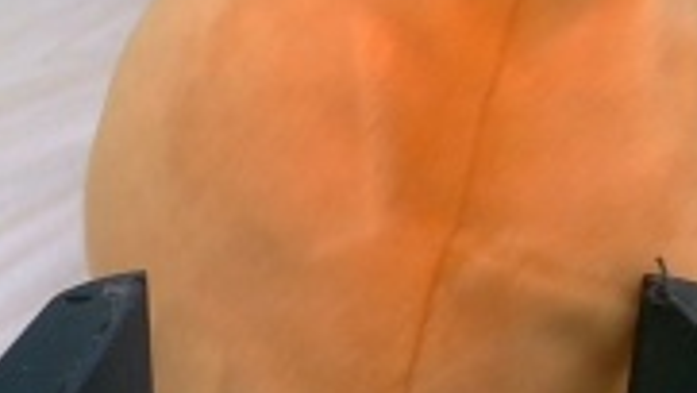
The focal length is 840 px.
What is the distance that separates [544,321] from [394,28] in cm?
4.2

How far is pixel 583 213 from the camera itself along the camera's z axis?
0.105 m

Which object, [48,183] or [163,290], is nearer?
[163,290]

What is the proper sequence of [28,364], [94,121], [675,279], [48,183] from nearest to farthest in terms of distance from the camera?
[28,364], [675,279], [48,183], [94,121]

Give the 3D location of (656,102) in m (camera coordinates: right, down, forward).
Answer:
(0.041, -0.012, 0.114)

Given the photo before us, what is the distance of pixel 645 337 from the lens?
95 millimetres

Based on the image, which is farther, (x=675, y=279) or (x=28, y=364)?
(x=675, y=279)

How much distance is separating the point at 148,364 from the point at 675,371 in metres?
0.058

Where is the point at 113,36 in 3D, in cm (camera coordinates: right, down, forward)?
(-8.2, -5.5, 29.6)

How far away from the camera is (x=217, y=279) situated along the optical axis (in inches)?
4.48

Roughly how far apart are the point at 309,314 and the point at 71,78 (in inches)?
7.56

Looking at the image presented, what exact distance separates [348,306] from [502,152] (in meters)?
0.028

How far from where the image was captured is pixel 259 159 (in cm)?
11.2

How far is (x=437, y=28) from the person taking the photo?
0.360ft

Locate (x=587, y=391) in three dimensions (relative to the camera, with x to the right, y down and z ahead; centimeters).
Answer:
(2.8, 2.3, 9.8)

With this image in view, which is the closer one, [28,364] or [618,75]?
[28,364]

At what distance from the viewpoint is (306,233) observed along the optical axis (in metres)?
0.110

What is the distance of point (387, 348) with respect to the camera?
10.9 centimetres

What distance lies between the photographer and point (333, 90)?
11.0 centimetres

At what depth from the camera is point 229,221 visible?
0.373 feet

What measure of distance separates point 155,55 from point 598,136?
0.214 ft

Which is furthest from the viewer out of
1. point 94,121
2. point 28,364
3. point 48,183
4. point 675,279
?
point 94,121
